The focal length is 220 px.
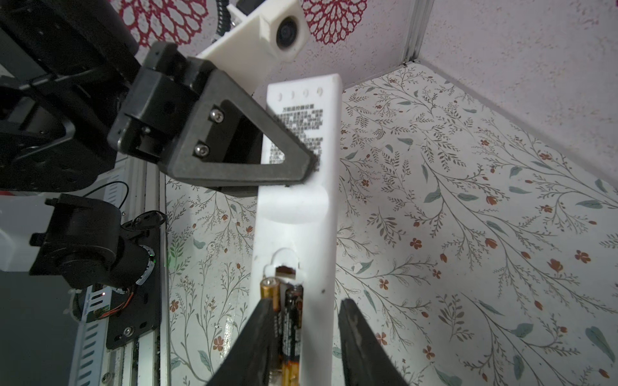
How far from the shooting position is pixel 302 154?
11.7cm

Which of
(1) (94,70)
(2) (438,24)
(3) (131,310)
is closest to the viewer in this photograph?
(1) (94,70)

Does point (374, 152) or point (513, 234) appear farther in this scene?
point (374, 152)

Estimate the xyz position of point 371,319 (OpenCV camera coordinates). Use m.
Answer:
(0.086, 0.163, 0.285)

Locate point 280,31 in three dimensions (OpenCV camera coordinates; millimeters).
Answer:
(-19, -106, 156)

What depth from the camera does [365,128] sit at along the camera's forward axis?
1.573 feet

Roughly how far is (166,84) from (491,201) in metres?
0.452

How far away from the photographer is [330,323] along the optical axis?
0.112 meters

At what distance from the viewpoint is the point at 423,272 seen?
1.010 ft

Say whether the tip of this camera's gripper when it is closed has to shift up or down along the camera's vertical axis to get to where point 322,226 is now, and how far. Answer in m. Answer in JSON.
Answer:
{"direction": "up", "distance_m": 0.031}

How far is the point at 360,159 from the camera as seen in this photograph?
0.434 m

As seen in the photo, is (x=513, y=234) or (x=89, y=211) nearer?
(x=89, y=211)

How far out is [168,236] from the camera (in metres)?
0.391

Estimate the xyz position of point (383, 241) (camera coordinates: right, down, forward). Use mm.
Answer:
(121, 79, 340)

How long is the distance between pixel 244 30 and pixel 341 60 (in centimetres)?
52.3

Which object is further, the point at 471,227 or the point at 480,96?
the point at 480,96

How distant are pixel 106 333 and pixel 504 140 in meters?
0.737

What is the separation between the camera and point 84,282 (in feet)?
0.903

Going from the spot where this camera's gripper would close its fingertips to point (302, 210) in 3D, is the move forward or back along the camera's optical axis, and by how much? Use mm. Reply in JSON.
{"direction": "forward", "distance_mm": 25}

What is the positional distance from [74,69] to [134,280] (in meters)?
0.300

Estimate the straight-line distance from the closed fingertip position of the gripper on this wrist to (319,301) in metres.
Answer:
0.017

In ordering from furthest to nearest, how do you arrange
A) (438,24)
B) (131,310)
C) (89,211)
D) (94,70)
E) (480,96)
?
(438,24) → (480,96) → (131,310) → (89,211) → (94,70)

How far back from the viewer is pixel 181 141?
0.125 metres

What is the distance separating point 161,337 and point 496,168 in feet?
1.954

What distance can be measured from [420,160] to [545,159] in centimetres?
20.9

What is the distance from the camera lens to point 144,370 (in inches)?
11.20

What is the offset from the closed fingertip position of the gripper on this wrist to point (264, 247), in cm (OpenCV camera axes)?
(-2.3, -1.9, 2.7)
